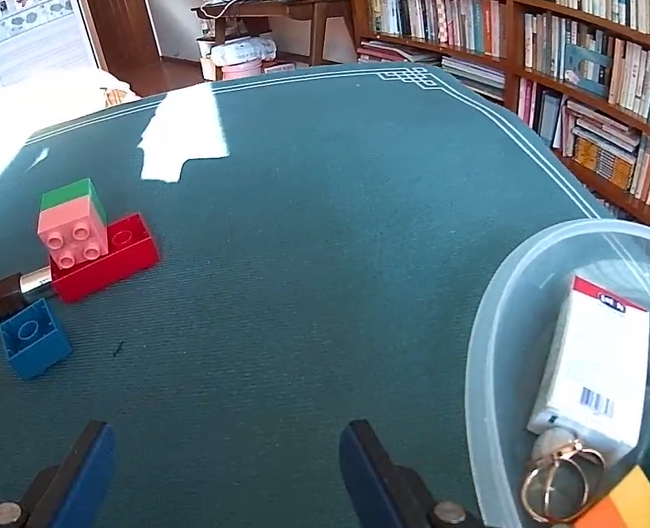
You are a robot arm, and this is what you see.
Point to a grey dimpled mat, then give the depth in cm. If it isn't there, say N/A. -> N/A
which one closer to camera, pixel (147, 458) or pixel (288, 120)? -> pixel (147, 458)
depth from camera for pixel (501, 133) -> 36.9 cm
Does this frame include the pink-and-green brick? Write 1 for yes and 0 for no. -> 1
Calculate the distance from pixel (445, 516) to the white box at (590, 359). If it isn't there, say N/A. -> 11.8 cm
Do you see a blue brick anywhere? Write 1 for yes and 0 for no. -> 1
